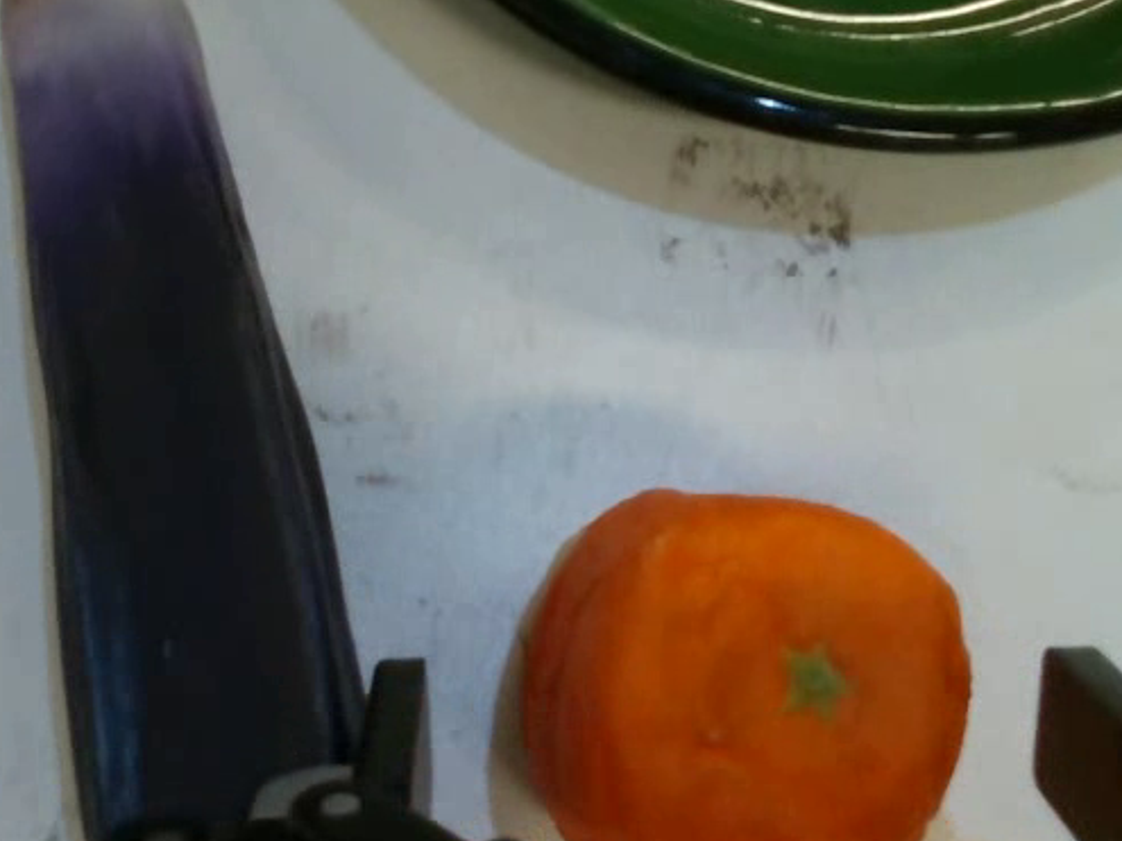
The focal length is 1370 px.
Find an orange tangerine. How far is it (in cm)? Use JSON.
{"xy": [746, 697], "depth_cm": 17.8}
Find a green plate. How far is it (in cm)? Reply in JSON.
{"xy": [839, 26], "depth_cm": 24.6}
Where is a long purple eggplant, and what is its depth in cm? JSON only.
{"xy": [168, 504], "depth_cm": 18.2}
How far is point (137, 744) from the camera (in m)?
0.17
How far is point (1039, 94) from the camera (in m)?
0.22
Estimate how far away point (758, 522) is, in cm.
18.5
